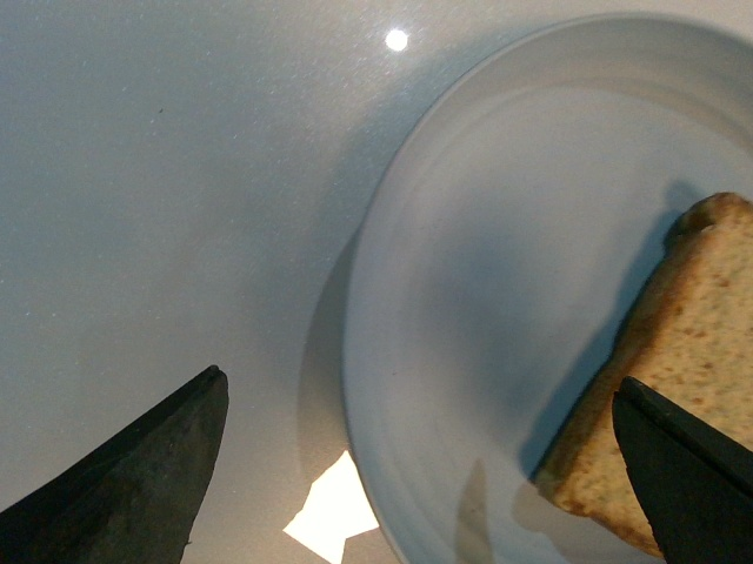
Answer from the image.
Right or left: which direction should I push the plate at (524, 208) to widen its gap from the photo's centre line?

right

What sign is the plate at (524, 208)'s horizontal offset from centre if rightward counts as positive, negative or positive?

positive

